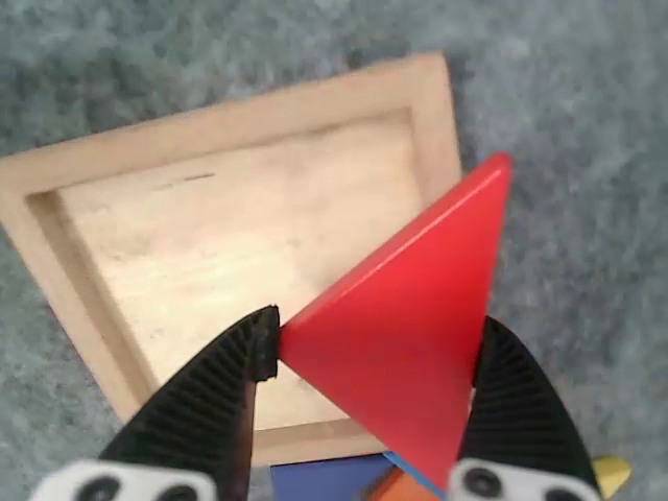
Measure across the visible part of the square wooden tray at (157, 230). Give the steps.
Physical span ≈ 13.0 cm
Edge pixels: (48, 299), (443, 61)
Span in the image = √((443 − 48)² + (299 − 61)²) = 461 px
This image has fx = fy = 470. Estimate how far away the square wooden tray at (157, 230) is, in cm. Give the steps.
Depth = focal length × physical span / span in the image = 470 × 13.0 / 461 = 13.3 cm
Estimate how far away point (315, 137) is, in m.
0.12
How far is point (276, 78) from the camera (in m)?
0.12
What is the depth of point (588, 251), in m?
0.14
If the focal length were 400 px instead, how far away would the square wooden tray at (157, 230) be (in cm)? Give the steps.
Depth = focal length × physical span / span in the image = 400 × 13.0 / 461 = 11.3 cm
